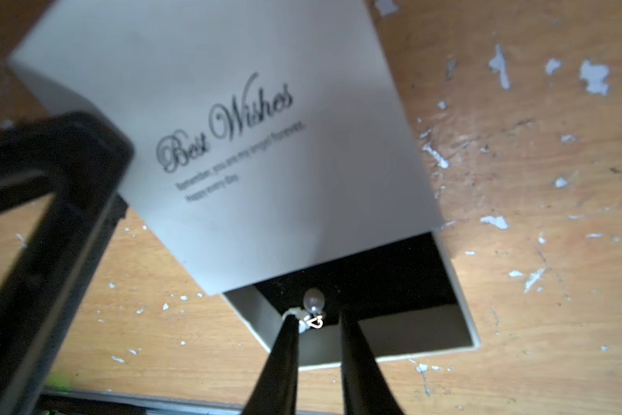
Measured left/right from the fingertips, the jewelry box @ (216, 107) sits 26 mm to the left.
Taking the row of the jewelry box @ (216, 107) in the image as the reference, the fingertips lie below it.
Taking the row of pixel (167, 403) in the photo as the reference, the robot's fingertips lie above it.
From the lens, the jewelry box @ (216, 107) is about 59 mm away.
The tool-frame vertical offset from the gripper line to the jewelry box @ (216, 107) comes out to 75 mm up.
